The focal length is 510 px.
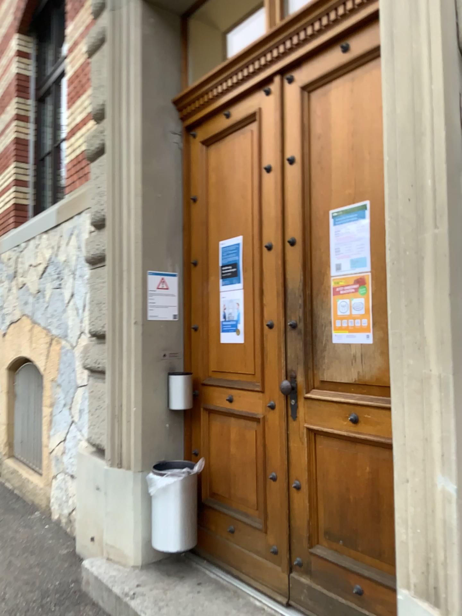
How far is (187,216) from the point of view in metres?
3.17

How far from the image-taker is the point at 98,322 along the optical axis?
347cm

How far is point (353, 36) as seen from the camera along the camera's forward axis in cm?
222

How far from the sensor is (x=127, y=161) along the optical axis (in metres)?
3.10

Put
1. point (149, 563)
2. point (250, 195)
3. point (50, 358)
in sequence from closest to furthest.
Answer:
point (250, 195) < point (149, 563) < point (50, 358)

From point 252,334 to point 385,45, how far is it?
1505mm

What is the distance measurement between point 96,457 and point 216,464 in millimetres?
960

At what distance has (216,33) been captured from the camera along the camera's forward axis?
3383 millimetres

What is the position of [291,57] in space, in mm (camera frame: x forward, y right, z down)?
(2479, 298, -1187)

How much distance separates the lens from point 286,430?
2.42 metres

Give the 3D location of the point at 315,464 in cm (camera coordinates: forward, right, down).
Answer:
(235, 39, 76)

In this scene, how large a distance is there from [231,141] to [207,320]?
1.05m

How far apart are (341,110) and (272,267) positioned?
81 cm

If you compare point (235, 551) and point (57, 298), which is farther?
point (57, 298)

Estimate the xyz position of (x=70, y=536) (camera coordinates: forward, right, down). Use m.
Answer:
(3.92, -1.23, 1.81)

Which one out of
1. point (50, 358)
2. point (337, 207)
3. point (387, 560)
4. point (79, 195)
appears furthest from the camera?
point (50, 358)

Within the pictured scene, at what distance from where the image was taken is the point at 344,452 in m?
2.21

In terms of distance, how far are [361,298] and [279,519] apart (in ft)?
3.87

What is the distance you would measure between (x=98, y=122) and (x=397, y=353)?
3085 millimetres

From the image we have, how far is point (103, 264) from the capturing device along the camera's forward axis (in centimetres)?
343

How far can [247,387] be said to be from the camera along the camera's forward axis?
2729mm

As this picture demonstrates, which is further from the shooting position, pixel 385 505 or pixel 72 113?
pixel 72 113

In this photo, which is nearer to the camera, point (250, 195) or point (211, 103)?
point (250, 195)
